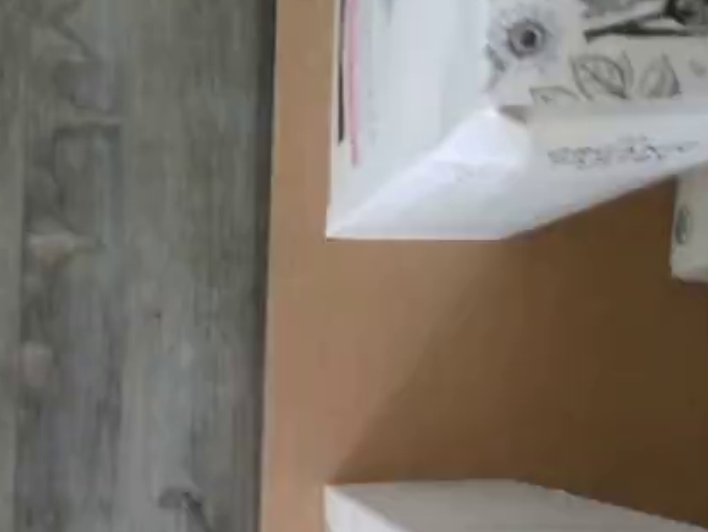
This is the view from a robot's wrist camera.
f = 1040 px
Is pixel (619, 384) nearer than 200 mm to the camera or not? no
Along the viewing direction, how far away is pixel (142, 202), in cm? 42.3 cm from the camera.
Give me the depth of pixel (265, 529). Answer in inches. It's 13.8 in away.
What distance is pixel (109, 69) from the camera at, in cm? Estimated at 42.6 cm.
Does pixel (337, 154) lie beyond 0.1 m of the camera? yes
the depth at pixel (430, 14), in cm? I'd estimate 22.2 cm.
